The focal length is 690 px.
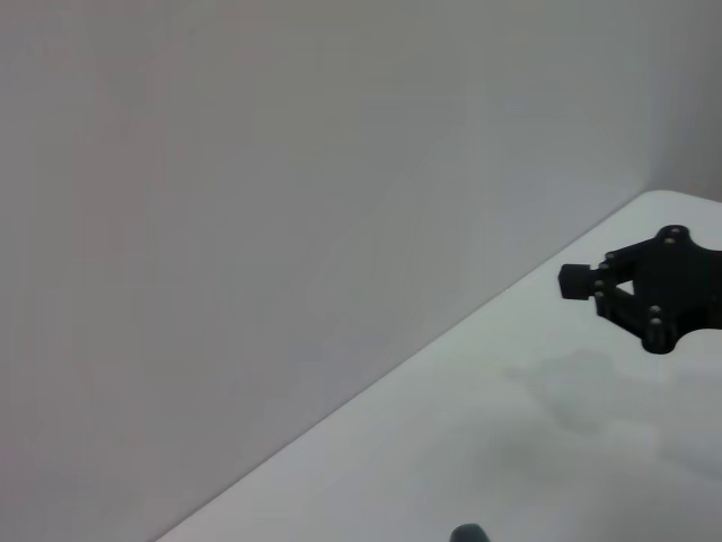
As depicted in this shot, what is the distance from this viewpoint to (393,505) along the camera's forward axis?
46.6 cm

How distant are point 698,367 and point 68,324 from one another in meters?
0.456

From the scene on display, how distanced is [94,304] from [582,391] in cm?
36.2

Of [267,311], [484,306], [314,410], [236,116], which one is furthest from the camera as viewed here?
[484,306]

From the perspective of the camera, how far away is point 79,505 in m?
0.425

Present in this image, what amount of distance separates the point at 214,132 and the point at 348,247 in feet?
0.472

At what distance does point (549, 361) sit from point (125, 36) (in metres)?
0.402

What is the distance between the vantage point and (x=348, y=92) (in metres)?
0.447

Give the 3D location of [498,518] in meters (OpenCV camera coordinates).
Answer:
(0.093, 0.158, 0.446)

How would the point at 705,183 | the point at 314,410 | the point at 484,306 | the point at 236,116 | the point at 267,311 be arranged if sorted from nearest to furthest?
the point at 236,116, the point at 267,311, the point at 314,410, the point at 484,306, the point at 705,183

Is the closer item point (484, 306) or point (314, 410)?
point (314, 410)

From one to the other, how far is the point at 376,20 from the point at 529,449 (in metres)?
0.312

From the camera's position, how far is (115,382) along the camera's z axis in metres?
0.408

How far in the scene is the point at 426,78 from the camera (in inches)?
19.33

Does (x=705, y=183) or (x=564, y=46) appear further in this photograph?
(x=705, y=183)

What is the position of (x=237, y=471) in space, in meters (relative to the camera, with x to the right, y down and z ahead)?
(-0.085, 0.145, 0.506)

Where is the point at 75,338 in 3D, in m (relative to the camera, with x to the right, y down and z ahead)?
(-0.152, 0.035, 0.378)

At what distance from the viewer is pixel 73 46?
0.327 m

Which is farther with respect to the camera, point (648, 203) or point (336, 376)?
point (648, 203)

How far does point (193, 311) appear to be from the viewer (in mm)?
430

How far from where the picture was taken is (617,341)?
1.899 ft

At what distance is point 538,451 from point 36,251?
0.350m

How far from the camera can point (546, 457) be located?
0.484 m
